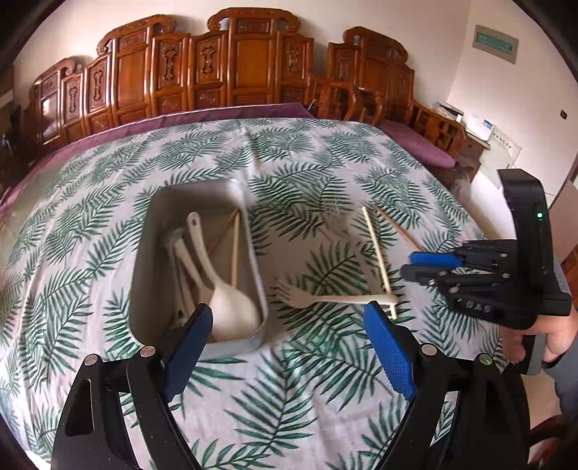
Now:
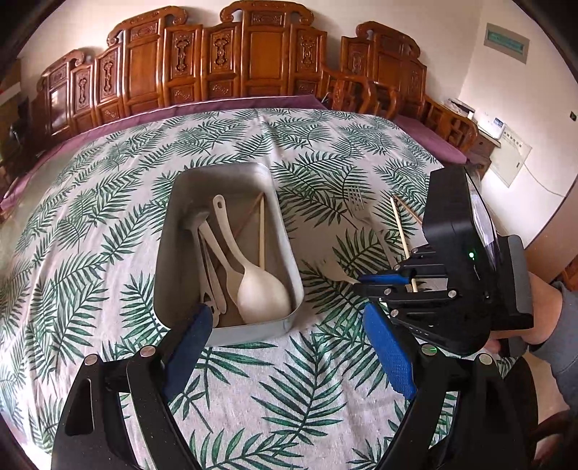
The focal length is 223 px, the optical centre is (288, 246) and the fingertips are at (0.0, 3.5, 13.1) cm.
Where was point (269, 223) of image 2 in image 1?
[243, 239]
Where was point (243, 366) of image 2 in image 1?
[215, 380]
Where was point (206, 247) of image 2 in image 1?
[181, 264]
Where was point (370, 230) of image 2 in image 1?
[346, 243]
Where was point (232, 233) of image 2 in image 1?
[206, 250]
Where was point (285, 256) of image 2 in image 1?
[254, 273]
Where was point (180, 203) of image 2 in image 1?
[158, 220]
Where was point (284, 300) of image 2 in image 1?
[253, 318]
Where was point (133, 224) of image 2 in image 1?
[115, 240]
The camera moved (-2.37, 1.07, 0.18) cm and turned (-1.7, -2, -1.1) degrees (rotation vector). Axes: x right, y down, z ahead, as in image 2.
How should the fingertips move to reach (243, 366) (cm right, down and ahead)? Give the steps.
Same point in image 1: (215, 380)
Lens distortion: too large to triangulate
Estimated depth: about 17.6 cm
Right of the camera: about -4.1 cm
Down from the camera: about 10.8 cm
From the fingertips = (right, down, depth) - fingertips = (-4.1, 10.8, 17.6) - (0.0, 3.5, 13.1) = (-4.1, 7.3, 4.5) cm
Would closing now pinch that exact spot? no
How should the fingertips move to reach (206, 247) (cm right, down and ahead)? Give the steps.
Same point in image 1: (181, 264)
Lens distortion: too large to triangulate
Estimated depth: about 23.8 cm
Right of the camera: about -9.2 cm
Down from the camera: about 0.1 cm
From the fingertips = (right, down, depth) - fingertips = (-9.2, 0.1, 23.8) - (0.0, 3.5, 13.1) = (-9.2, -3.4, 10.7) cm
Would closing now pinch that exact spot? no
